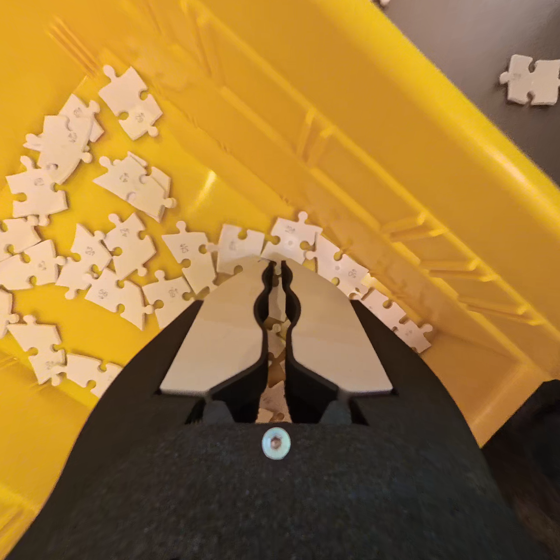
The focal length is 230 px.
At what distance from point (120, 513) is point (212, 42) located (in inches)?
4.67

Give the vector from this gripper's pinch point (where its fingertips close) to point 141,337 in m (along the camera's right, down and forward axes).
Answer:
(-0.085, 0.046, 0.004)

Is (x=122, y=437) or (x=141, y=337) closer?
(x=122, y=437)

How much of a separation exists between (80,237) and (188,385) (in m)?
0.130

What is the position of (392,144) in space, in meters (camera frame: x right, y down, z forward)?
(0.029, -0.035, 0.061)

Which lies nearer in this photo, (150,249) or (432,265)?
(432,265)

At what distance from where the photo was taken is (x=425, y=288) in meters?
0.115

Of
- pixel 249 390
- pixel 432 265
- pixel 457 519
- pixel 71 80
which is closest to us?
pixel 457 519

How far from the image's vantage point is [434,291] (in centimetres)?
11.1

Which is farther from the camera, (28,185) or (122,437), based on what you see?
(28,185)

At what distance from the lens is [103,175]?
13.3 centimetres

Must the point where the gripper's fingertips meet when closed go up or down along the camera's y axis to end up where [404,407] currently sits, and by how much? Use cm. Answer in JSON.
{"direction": "down", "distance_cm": 4.2}

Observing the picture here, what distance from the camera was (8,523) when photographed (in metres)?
0.099

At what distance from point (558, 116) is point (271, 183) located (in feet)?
0.603

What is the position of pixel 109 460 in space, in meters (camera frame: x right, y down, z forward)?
(-0.036, 0.038, 0.050)

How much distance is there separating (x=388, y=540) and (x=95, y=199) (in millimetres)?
185

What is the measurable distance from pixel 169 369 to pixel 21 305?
0.483ft

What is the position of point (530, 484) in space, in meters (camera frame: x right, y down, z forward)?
(0.172, 0.141, 0.162)

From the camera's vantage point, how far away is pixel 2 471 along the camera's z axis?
0.357ft

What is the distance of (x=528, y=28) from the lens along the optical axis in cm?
14.0

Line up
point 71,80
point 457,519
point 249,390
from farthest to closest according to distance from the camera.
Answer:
point 71,80, point 249,390, point 457,519

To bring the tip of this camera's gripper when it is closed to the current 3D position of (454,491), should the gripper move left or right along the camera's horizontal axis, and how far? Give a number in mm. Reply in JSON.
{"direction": "right", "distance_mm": 33}

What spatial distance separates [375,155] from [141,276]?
14.0 centimetres

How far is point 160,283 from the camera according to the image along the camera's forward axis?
0.142 m

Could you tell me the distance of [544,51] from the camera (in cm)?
14.2

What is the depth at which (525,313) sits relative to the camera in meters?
0.079

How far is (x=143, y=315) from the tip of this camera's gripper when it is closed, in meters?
0.088
